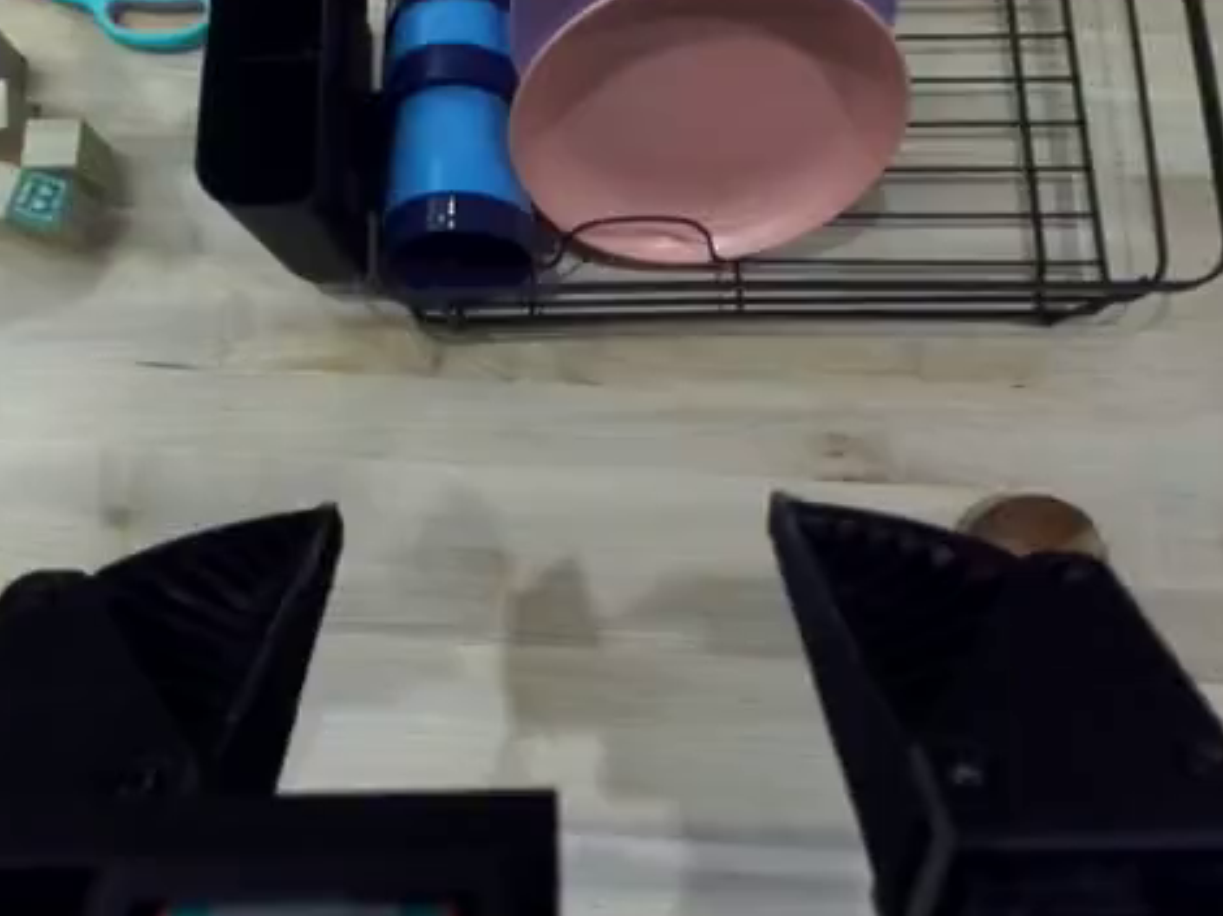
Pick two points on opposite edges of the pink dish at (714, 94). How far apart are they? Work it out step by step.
Physical span ≈ 17.3 cm
Edge pixels: (511, 119), (904, 119)
Span in the image = 904 - 511 = 393 px
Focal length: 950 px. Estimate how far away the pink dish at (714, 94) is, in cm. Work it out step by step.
Depth = focal length * physical span / span in the image = 950 * 17.3 / 393 = 41.8 cm
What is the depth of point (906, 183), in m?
0.532
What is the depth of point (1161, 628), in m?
0.474
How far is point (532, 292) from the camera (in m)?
0.484
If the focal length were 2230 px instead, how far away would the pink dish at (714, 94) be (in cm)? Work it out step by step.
Depth = focal length * physical span / span in the image = 2230 * 17.3 / 393 = 98.2 cm
